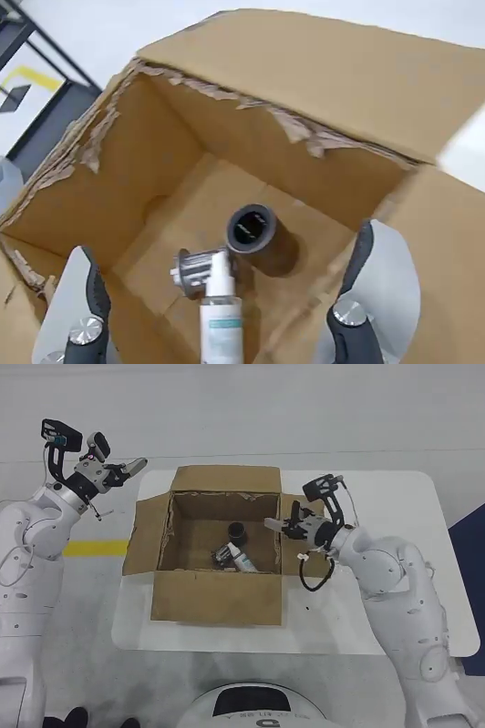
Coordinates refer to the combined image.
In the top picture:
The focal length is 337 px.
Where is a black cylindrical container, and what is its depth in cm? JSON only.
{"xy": [263, 239], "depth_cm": 29.4}
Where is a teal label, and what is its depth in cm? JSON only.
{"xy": [220, 342], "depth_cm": 30.3}
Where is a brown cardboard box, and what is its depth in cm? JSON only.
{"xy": [263, 151], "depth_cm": 31.1}
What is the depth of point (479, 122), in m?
0.324
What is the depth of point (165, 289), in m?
0.403
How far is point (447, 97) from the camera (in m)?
0.188
